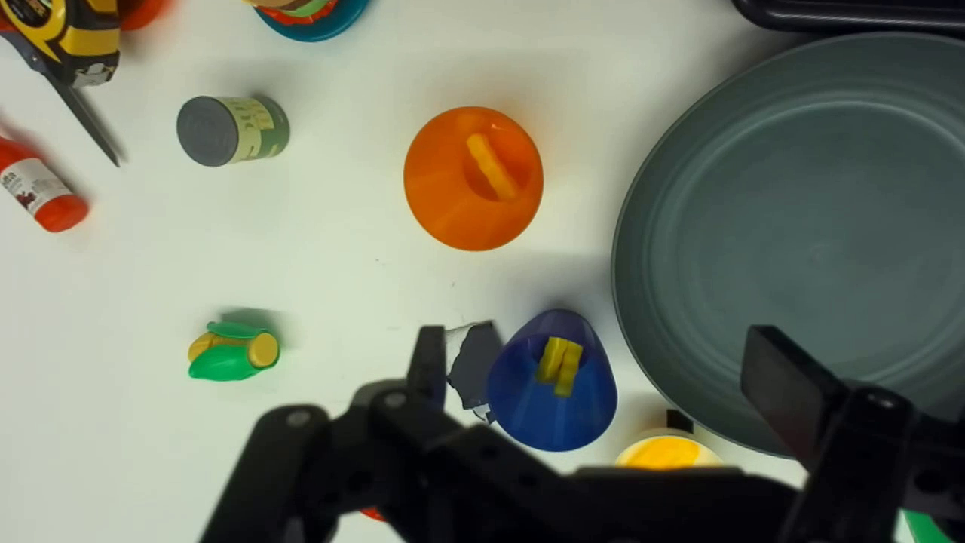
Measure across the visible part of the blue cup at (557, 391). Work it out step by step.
True size ~ 8.2 cm
Opposite edges: (513, 335), (595, 438)
Size in the image = sqrt((595 - 513)**2 + (438 - 335)**2) = 132 px
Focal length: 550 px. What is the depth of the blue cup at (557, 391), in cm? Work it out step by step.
Depth = focal length * true size / size in the image = 550 * 8.2 / 132 = 34.2 cm
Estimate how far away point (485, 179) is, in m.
0.373
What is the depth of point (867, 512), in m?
0.076
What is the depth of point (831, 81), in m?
0.307
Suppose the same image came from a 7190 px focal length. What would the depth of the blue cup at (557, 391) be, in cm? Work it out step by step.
Depth = focal length * true size / size in the image = 7190 * 8.2 / 132 = 446.7 cm
